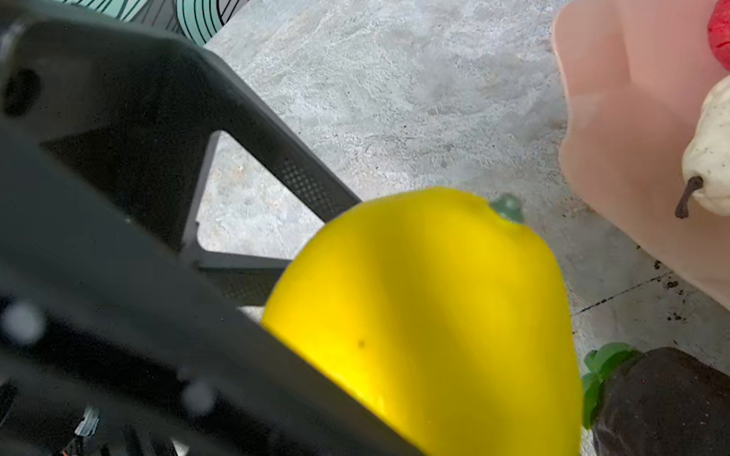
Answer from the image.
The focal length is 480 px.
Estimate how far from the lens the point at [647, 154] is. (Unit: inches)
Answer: Roughly 10 in.
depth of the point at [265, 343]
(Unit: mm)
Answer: About 51 mm from the camera.
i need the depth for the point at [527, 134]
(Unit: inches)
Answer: The camera is 12 in from the point at [527, 134].
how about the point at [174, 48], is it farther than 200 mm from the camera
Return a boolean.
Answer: false
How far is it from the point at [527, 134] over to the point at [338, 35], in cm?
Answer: Roughly 22 cm.
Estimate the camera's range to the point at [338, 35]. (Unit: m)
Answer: Approximately 0.44 m.
